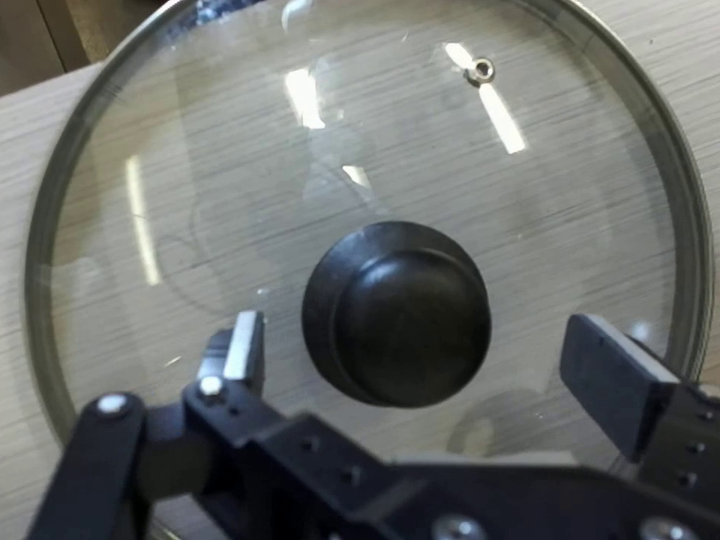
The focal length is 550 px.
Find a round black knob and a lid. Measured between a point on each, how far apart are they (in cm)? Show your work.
Round black knob: pixel (395, 312), depth ≈ 15.6 cm
Lid: pixel (309, 137), depth ≈ 21.3 cm
Difference in the image plane ≈ 6.8 cm
Depth difference = 21.3 − 15.6 = 5.7 cm
Distance = √(difference in the image plane² + depth difference²) = √(6.8² + 5.7²) = 8.9 cm
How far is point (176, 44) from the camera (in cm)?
20.6
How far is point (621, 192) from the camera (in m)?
0.22
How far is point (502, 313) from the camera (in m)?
0.23
